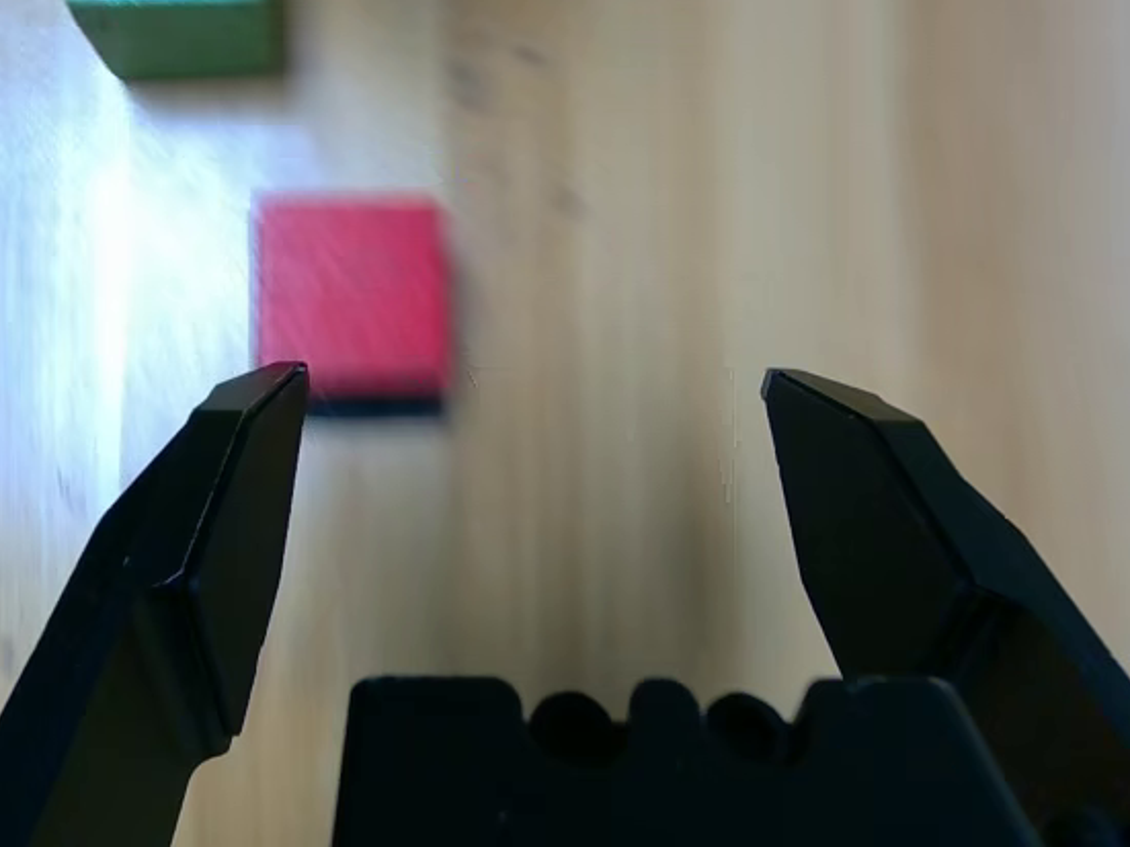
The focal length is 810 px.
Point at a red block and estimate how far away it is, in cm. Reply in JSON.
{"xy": [353, 271], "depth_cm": 17.0}
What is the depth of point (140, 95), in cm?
19.9
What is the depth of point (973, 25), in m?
0.23
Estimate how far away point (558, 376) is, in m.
0.21
